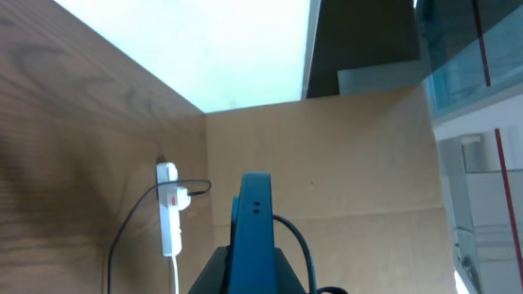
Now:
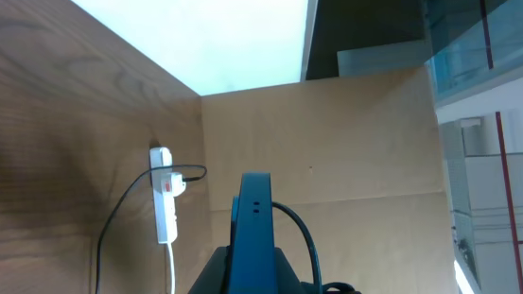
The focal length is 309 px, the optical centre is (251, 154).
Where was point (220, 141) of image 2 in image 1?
[224, 157]
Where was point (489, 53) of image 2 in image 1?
[486, 71]
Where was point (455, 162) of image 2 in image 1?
[456, 178]
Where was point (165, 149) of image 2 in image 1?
[171, 165]
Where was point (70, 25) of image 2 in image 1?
[87, 48]
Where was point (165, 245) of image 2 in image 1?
[169, 258]
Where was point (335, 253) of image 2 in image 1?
[336, 268]
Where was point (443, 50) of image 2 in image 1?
[440, 68]
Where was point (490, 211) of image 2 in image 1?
[493, 228]
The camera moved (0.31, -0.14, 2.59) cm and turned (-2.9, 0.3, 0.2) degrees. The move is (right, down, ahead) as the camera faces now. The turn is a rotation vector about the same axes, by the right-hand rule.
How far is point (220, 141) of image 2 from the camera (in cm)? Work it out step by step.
In image 1: (224, 157)
Lens distortion: small
Corrected for the turn = (224, 157) rotated by (2.9, -0.3, -0.2) degrees = (222, 141)
Shift in x = 222 − 220 = 2 px, too small to triangulate
Depth by eye ≈ 107.8 cm
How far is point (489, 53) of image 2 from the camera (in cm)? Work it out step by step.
In image 1: (486, 71)
Lens distortion: small
Corrected for the turn = (486, 71) rotated by (2.9, -0.3, -0.2) degrees = (487, 54)
Shift in x = 487 − 489 = -2 px, too small to triangulate
Depth by eye ≈ 269.9 cm
